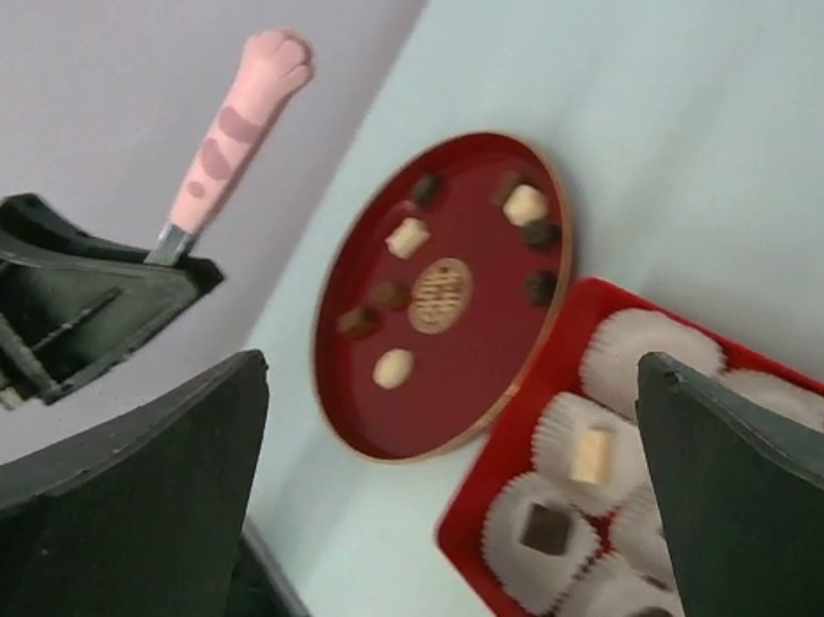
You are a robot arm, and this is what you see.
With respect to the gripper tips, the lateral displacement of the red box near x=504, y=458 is 1.3 in right.
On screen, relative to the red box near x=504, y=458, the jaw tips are higher.
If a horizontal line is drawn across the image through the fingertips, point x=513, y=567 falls below it.
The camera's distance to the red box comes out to 17.7 in.
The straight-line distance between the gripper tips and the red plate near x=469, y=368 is 16.0 in.
